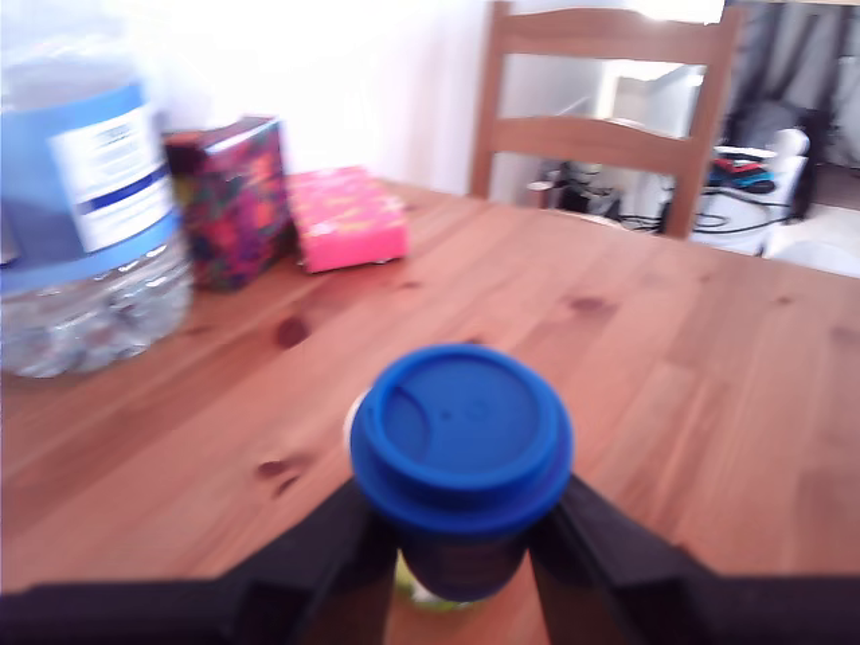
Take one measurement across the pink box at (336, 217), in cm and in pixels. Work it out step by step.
Real size ≈ 9.7 cm
Opposite edges: (295, 225), (401, 207)
Apparent size = √((401 - 295)² + (225 - 207)²) = 108 px
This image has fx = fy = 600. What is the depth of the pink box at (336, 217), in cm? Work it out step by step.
Depth = focal length · real size / apparent size = 600 · 9.7 / 108 = 53.9 cm
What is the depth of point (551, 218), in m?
0.62
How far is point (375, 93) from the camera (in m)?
0.78
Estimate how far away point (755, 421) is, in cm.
36.2
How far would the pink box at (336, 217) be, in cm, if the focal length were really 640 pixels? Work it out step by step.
Depth = focal length · real size / apparent size = 640 · 9.7 / 108 = 57.5 cm
